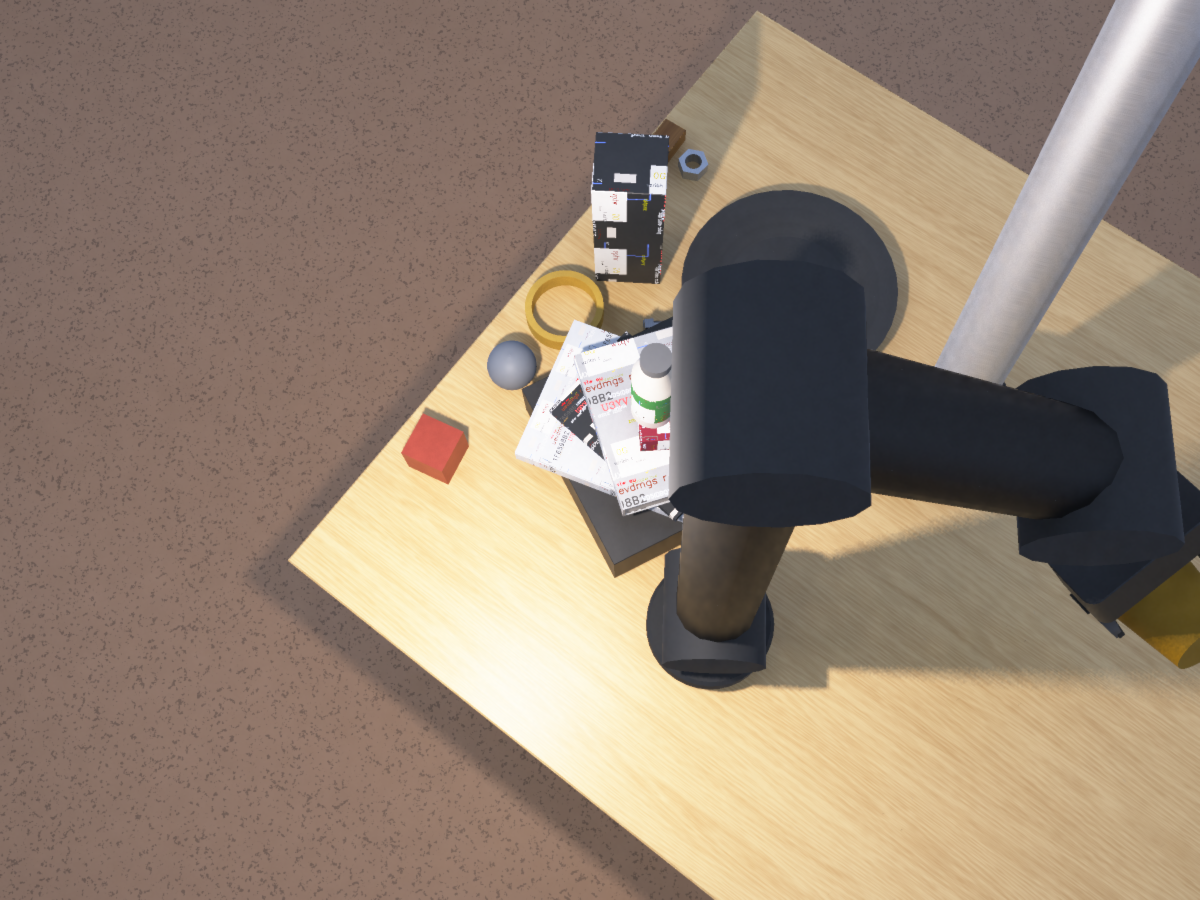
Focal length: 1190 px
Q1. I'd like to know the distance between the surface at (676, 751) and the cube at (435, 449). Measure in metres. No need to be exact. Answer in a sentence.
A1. I'd say 0.4 m.

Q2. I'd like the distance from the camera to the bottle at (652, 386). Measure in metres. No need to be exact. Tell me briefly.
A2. Approximately 1.1 m.

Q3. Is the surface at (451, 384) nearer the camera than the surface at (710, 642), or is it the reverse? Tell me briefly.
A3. Looks like the surface at (710, 642).

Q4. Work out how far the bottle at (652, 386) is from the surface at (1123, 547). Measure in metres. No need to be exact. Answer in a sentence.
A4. That's roughly 0.4 m.

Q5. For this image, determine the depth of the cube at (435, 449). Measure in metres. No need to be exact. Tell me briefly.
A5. Roughly 1.3 m.

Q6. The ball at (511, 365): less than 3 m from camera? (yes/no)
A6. yes

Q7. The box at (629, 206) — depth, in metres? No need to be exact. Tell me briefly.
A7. 1.3 m or so.

